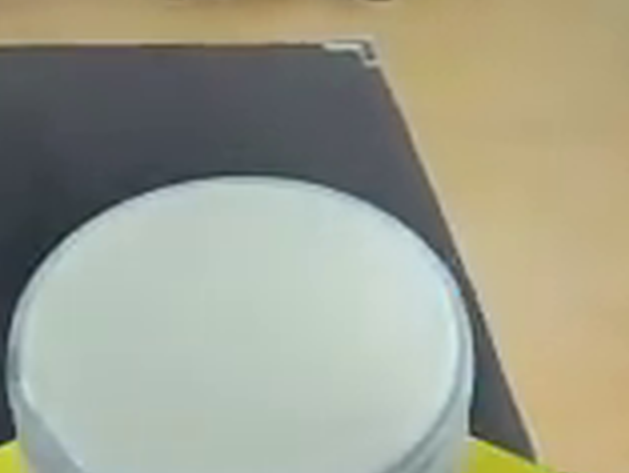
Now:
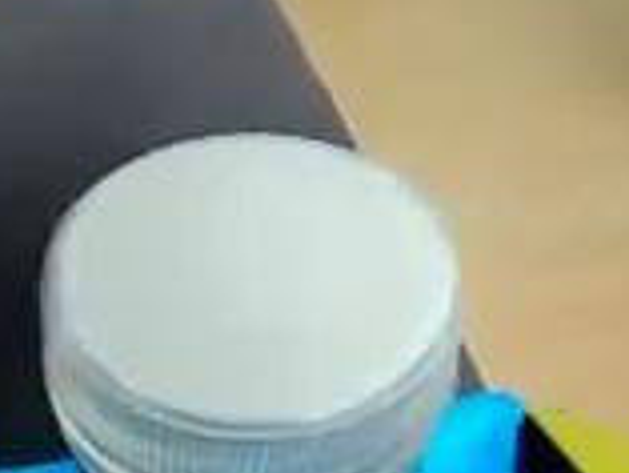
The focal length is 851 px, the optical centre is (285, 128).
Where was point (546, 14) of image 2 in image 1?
out of view
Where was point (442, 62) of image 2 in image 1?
[533, 120]
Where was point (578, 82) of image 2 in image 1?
out of view
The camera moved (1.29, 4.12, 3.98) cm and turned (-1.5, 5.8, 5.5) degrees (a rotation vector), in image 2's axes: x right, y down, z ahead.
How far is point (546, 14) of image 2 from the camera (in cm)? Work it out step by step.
Match in image 1: out of view, so can't triangulate
Depth by eye ≈ 229.0 cm
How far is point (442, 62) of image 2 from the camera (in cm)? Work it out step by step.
Match in image 1: (533, 120)
Lens distortion: too large to triangulate
Depth by eye ≈ 204.6 cm
